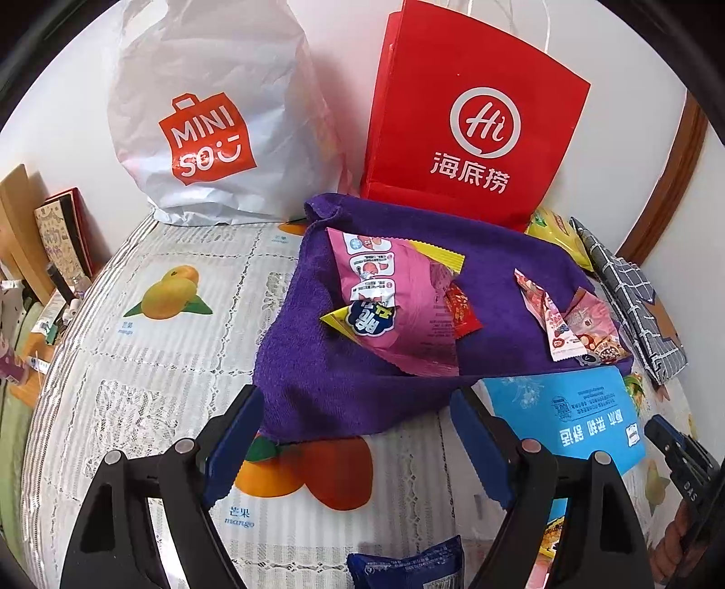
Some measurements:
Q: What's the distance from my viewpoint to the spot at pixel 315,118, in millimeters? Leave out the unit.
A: 219
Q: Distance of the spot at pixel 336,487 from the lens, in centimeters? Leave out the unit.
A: 13.4
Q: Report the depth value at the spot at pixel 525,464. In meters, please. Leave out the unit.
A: 0.062
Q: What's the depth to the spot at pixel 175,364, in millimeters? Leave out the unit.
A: 164
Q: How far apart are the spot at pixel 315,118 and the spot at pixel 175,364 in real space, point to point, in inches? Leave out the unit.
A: 9.7
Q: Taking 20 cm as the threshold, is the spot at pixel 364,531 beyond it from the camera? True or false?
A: false
